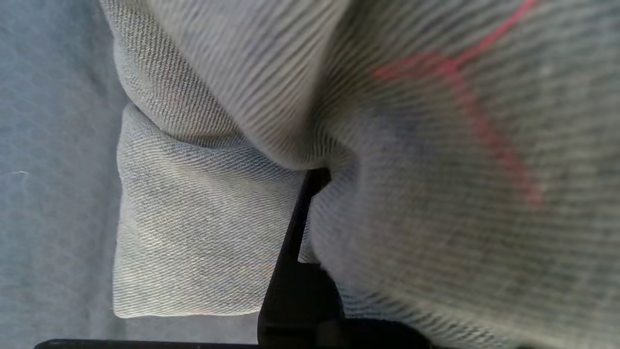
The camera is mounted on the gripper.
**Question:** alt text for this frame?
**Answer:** Close-up of bunched grey ribbed fabric with a pink-red line on it and a black gripper part pressed against it.

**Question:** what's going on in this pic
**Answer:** A black gripper is up against a crumpled piece of grey fabric with fine ridges and a reddish branching line, lying on a blue-grey surface.

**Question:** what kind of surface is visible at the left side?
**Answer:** a plain blue-grey surface

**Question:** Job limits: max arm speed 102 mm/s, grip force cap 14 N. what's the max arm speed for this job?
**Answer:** Max arm speed is 102 mm/s.

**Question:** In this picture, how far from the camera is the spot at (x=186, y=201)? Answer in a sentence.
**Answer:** The camera's distance to the spot at (x=186, y=201) comes out to 13.1 cm.

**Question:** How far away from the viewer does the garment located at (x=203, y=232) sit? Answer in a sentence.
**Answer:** The picture puts the garment located at (x=203, y=232) at a depth of 13.3 cm.

